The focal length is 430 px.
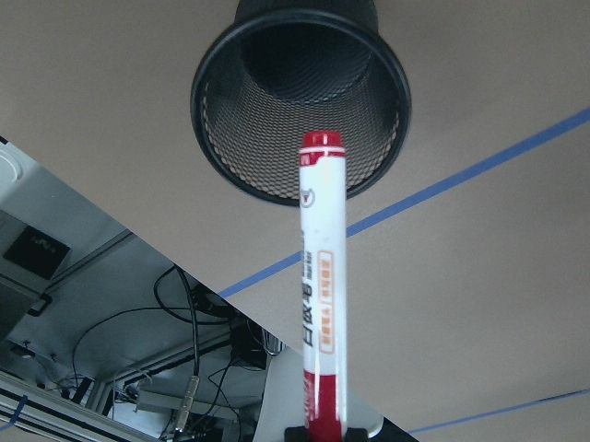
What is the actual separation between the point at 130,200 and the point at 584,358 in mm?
508

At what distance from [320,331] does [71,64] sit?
0.813 feet

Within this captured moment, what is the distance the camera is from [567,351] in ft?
1.547

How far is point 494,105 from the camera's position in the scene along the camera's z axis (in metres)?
0.278

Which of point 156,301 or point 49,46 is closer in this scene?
point 49,46

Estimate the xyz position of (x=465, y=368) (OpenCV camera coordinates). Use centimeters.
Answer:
(20.1, 17.3, 50.5)

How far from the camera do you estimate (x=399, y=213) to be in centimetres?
34.4

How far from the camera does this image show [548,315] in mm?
428

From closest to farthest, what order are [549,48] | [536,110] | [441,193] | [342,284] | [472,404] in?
[342,284] → [549,48] → [536,110] → [441,193] → [472,404]

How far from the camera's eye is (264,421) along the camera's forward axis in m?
1.041

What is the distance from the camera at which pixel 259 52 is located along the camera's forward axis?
10.09 inches

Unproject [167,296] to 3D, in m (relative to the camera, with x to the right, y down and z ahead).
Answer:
(-0.507, 0.292, 1.702)

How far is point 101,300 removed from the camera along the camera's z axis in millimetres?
1743

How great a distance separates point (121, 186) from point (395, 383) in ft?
1.321

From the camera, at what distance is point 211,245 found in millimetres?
381

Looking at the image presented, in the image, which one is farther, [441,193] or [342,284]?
[441,193]

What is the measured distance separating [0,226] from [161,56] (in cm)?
142.8

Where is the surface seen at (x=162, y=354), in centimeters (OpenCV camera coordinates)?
(-62.6, 62.6, 202.4)

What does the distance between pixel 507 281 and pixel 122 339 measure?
1896 mm

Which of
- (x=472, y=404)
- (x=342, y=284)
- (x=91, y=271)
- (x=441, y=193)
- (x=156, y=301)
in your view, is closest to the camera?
(x=342, y=284)

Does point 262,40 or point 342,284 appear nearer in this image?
point 342,284

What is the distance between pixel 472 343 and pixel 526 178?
0.226m

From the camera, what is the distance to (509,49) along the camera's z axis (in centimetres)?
25.3
